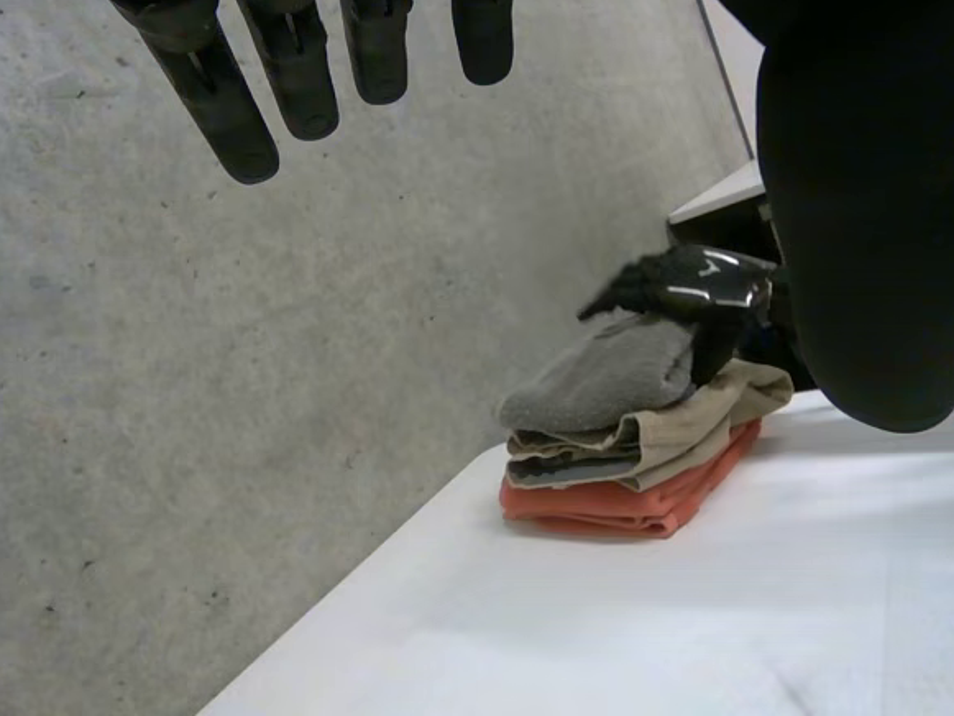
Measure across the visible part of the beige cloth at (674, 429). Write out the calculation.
Real size ~ 27.7 cm
Endpoints: (510, 483), (791, 391)
Size in pixels = sqrt((791 - 510)**2 + (483 - 391)**2) = 296 px
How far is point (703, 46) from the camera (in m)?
2.379
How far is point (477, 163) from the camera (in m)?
1.095
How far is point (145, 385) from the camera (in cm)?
60.1
